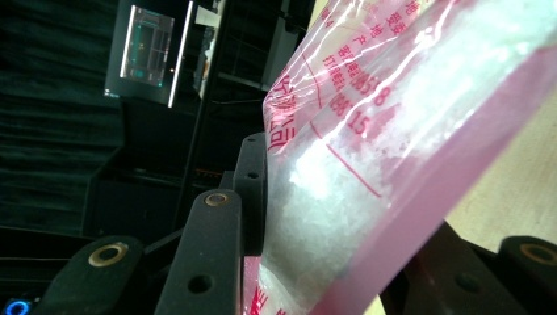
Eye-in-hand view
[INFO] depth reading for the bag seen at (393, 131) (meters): 0.06
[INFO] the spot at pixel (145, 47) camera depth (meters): 1.59
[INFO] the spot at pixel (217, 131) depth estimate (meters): 1.65
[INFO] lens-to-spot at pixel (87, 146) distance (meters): 1.96
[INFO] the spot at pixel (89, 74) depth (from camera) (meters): 1.84
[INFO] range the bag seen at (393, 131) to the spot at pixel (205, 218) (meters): 0.05
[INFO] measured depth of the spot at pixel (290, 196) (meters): 0.08
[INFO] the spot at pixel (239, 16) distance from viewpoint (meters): 1.86
